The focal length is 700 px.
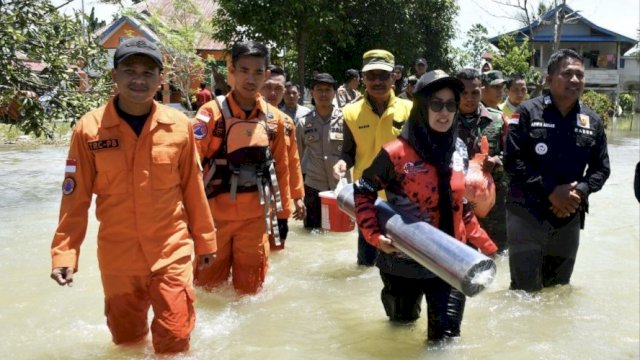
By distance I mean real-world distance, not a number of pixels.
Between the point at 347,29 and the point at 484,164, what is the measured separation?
70.8ft

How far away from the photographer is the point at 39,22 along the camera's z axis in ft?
32.0

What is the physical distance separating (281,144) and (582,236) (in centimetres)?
484

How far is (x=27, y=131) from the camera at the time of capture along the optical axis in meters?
10.0

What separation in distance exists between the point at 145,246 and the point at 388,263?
138 cm

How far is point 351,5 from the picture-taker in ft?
91.2

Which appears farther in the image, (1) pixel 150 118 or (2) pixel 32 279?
(2) pixel 32 279

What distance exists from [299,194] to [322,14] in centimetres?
1922

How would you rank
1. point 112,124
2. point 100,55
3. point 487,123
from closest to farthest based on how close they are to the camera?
point 112,124, point 487,123, point 100,55

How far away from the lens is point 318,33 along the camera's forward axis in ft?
82.2

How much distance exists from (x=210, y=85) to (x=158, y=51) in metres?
36.9

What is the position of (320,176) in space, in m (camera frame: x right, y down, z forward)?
(0.01, -0.04, 7.85)

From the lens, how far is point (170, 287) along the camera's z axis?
3.69m

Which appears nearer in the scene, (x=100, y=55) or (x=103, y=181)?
(x=103, y=181)

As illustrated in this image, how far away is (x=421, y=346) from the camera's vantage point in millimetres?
4246

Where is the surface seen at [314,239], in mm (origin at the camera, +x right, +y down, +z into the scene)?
(-65, 699, 8219)

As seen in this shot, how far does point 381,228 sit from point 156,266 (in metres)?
1.22

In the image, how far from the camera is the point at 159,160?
3.65 metres

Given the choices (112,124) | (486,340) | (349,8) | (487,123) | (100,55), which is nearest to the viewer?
(112,124)

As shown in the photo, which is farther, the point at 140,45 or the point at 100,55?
the point at 100,55

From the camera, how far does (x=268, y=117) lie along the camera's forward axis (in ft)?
16.9

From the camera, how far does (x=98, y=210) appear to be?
3691 mm

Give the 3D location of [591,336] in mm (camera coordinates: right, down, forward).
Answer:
(1842, 1062, 4746)
